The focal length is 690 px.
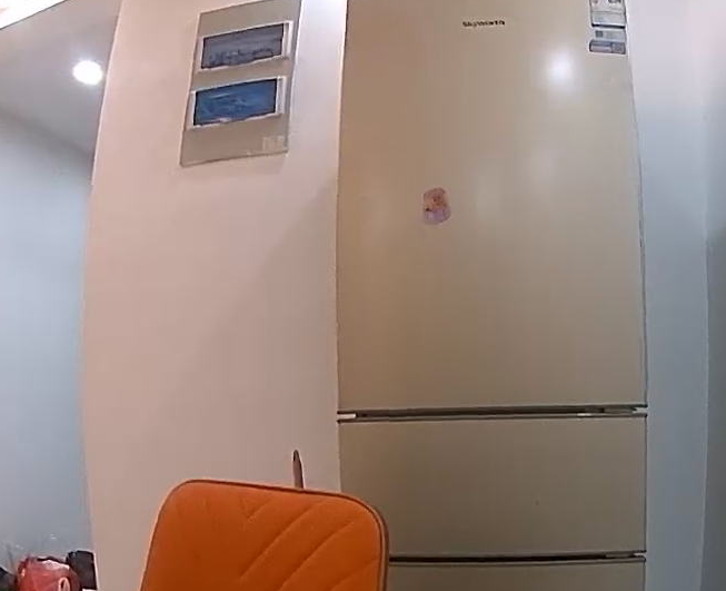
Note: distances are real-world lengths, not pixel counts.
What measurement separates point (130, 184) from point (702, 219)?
5.145 ft

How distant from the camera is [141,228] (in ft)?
6.28

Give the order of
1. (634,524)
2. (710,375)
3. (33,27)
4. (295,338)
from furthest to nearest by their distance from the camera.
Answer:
(33,27), (295,338), (710,375), (634,524)

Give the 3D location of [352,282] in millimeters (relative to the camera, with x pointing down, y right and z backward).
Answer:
(-24, -18, -1195)

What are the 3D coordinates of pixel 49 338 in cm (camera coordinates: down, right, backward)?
(12.9, -167.9, -339.0)

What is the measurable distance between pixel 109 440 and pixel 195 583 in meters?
1.30

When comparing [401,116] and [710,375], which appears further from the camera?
[710,375]

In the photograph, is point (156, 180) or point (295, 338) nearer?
point (295, 338)

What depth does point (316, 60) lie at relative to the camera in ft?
6.08

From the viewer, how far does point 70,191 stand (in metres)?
3.58

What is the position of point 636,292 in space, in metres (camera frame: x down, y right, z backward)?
(-0.018, 0.450, -1.081)

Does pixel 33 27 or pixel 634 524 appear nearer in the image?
pixel 634 524

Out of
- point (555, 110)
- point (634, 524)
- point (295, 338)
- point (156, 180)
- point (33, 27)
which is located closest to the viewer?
point (634, 524)

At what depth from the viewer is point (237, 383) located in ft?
5.82

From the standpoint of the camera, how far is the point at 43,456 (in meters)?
3.27

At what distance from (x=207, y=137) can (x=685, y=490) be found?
1594 millimetres

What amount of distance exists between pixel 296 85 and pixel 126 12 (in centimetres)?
75.6

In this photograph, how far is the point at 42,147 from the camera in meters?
3.39

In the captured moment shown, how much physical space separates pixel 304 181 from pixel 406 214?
67.6cm

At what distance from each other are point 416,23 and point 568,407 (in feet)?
2.53

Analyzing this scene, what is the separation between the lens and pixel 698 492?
147.1 centimetres

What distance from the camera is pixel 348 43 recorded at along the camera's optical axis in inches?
49.86

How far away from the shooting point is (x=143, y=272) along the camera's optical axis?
1.89 metres
